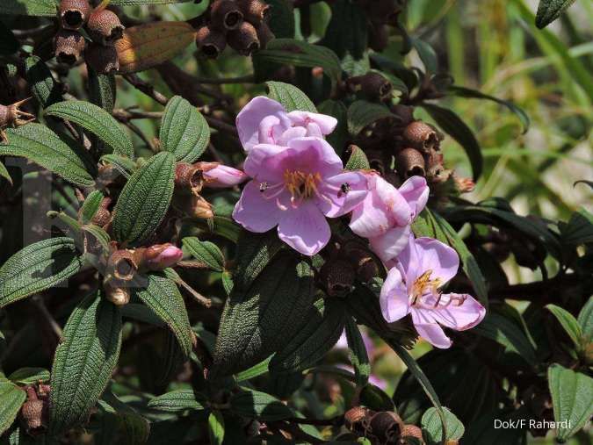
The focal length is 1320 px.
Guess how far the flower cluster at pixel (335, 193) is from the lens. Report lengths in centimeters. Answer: 41.7 cm
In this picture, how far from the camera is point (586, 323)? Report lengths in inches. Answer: 19.0 in
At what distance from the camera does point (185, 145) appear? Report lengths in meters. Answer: 0.428 m
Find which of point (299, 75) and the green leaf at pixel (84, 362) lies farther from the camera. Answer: Point (299, 75)
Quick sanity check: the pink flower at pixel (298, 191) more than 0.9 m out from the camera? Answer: No
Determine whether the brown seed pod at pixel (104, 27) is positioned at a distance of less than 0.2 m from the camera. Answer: No
